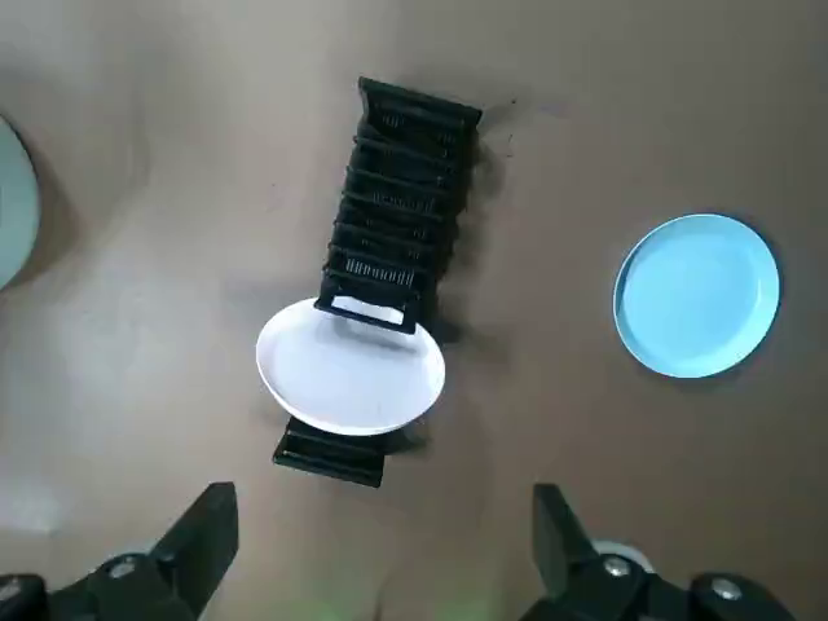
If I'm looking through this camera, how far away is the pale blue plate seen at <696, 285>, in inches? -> 22.3 in.
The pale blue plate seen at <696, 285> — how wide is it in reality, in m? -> 0.187 m.
